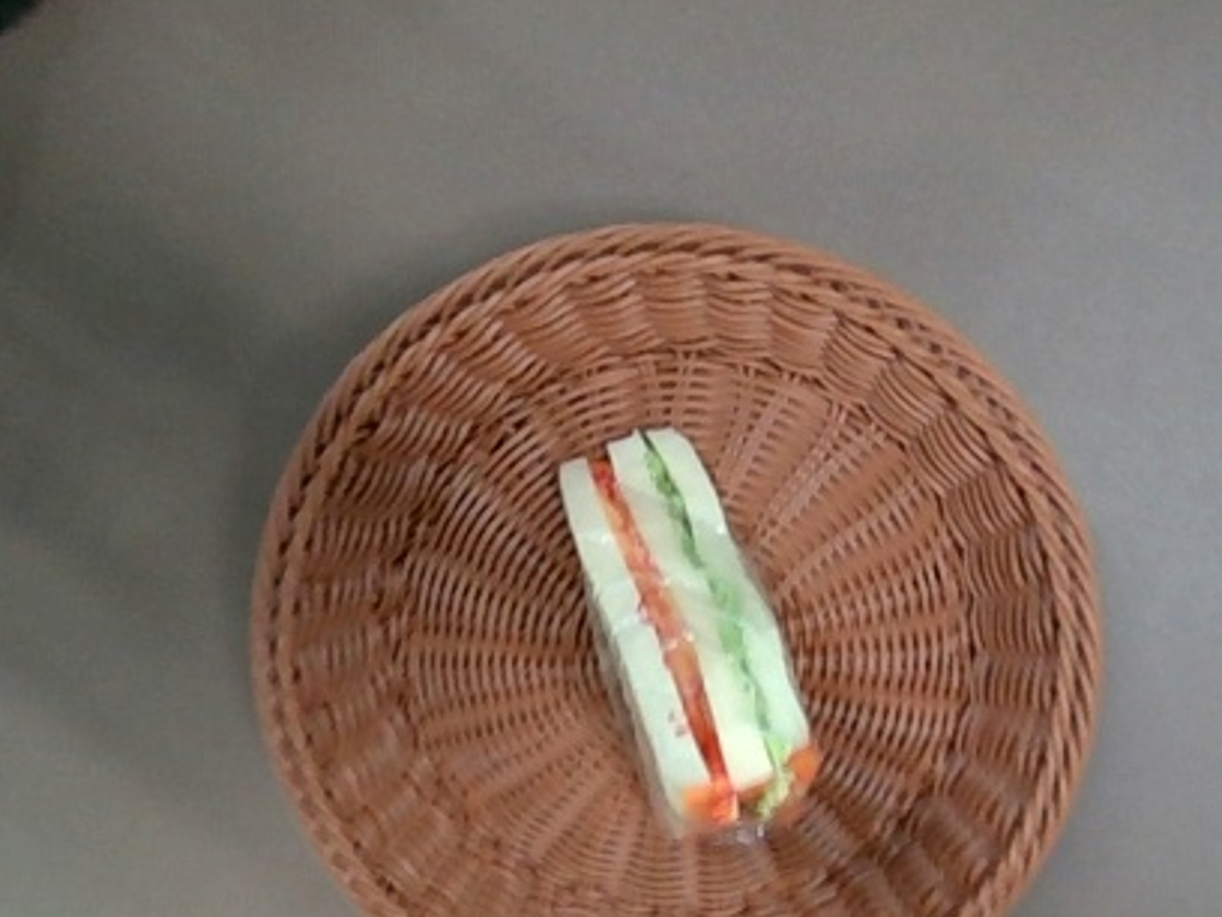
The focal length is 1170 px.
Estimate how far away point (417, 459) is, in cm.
42.1
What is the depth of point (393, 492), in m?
0.42
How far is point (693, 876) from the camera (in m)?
0.45
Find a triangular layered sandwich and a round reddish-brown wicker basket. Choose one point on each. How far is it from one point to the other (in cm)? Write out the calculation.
Triangular layered sandwich: at (690, 630), depth ≈ 34.9 cm
Round reddish-brown wicker basket: at (447, 798), depth ≈ 45.9 cm
Gap across the image ≈ 11.6 cm
Depth gap = 45.9 - 34.9 = 11.0 cm
Straight-line distance = sqrt(gap across the image^2 + depth gap^2) = sqrt(11.6^2 + 11.0^2) = 16.0 cm
